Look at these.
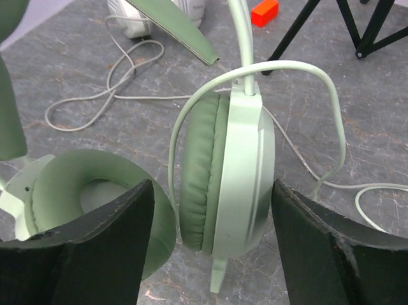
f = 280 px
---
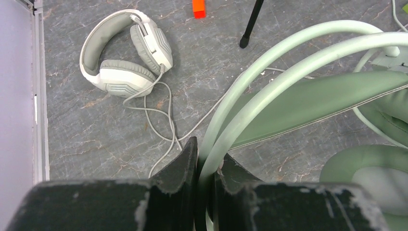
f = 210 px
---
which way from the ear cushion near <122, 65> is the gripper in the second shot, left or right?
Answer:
right
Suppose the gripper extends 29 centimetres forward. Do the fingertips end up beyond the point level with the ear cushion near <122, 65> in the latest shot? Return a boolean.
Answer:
true
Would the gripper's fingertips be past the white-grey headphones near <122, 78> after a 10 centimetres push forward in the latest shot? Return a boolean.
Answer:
false
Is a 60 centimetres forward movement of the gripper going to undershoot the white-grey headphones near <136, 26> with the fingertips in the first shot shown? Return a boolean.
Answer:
false
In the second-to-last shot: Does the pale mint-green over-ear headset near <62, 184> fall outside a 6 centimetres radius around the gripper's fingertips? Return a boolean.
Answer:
true
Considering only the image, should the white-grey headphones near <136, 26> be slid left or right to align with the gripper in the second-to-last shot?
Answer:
right
